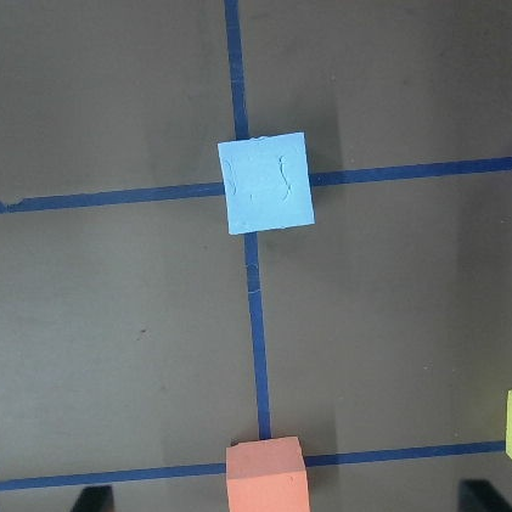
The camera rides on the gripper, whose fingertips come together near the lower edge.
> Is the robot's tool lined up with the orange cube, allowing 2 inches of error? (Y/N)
N
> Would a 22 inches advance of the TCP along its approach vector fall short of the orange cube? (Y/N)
N
